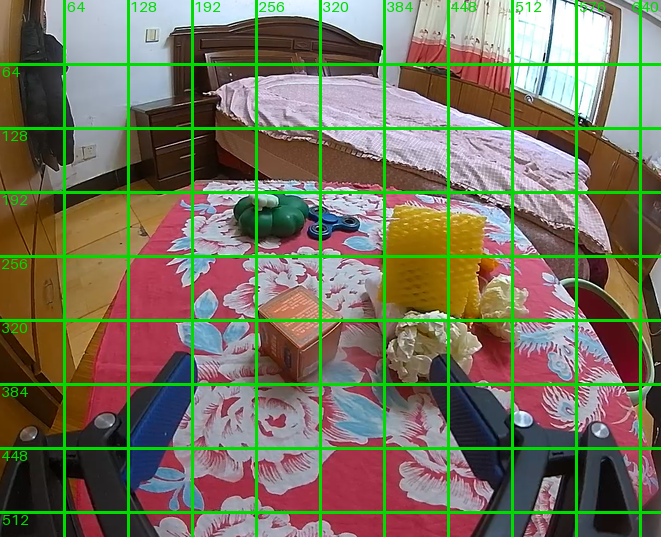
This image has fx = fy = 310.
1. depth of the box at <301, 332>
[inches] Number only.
8
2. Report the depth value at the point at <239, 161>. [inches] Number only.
62
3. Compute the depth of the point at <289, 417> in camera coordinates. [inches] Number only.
8
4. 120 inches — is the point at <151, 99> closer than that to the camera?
yes
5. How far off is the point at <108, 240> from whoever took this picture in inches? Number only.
47
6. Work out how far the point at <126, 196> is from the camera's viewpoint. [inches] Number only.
60
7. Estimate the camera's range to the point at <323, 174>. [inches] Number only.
47
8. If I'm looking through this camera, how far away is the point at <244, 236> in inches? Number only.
14
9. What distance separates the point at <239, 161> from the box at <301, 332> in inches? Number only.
62
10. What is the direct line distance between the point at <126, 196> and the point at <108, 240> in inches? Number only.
18
